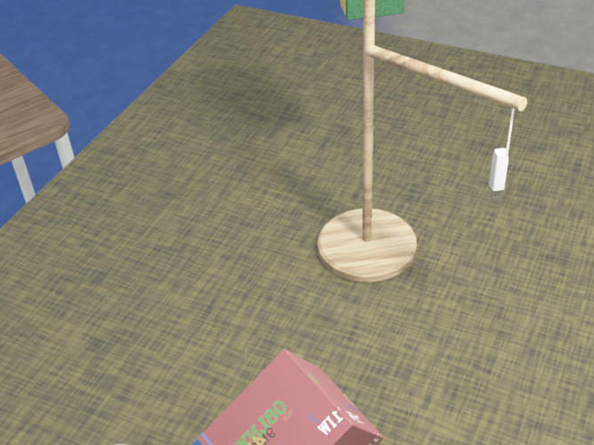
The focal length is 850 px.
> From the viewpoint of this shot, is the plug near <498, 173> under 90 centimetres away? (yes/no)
yes
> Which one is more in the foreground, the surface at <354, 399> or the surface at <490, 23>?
the surface at <354, 399>
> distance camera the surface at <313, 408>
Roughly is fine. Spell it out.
fifty-eight centimetres
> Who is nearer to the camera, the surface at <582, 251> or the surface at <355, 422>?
the surface at <355, 422>
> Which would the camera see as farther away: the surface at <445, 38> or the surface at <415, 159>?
the surface at <445, 38>
